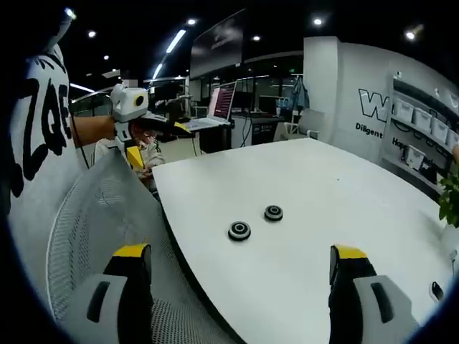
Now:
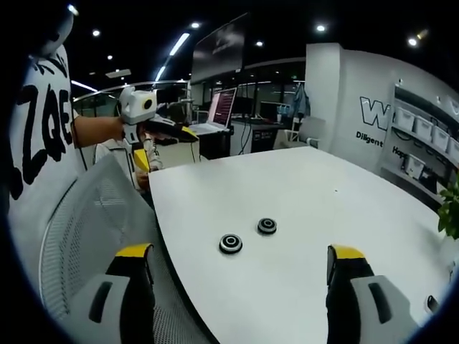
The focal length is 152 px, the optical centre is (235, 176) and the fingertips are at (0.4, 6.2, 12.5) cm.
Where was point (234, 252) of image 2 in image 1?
[243, 239]
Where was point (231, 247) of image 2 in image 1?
[239, 234]
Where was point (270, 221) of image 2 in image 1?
[276, 208]
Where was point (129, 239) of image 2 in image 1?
[135, 234]
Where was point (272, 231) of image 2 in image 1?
[278, 218]
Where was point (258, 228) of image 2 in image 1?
[265, 215]
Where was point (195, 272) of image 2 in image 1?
[205, 260]
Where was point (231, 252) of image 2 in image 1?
[240, 238]
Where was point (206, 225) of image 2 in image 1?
[213, 214]
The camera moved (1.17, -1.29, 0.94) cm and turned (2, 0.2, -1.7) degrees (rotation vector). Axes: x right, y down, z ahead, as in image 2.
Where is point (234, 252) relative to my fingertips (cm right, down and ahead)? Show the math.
Match in image 1: (243, 239)
Lens distortion: small
Corrected for the turn = (243, 239) rotated by (-2, -0.2, 1.7) degrees = (241, 246)
Disparity in x = 241 - 234 = 7 px, too small to triangulate
Estimated depth ≈ 26.4 cm
Right of the camera ≈ -0.2 cm
Down from the camera ≈ 14.6 cm
Offset = (right, down, depth) - fingertips = (-0.2, 14.6, 26.4) - (0.4, 6.2, 12.5) = (-0.6, 8.4, 13.9) cm
Would closing now pinch that exact spot? no
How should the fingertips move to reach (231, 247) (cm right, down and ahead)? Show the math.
Match in image 1: (239, 234)
Lens distortion: small
Corrected for the turn = (239, 234) rotated by (-2, -0.2, 1.7) degrees = (237, 240)
Disparity in y = 240 - 247 = -7 px, too small to triangulate
Estimated depth ≈ 26.3 cm
Right of the camera ≈ -0.9 cm
Down from the camera ≈ 13.4 cm
Offset = (right, down, depth) - fingertips = (-0.9, 13.4, 26.3) - (0.4, 6.2, 12.5) = (-1.3, 7.2, 13.8) cm
Would closing now pinch that exact spot? no
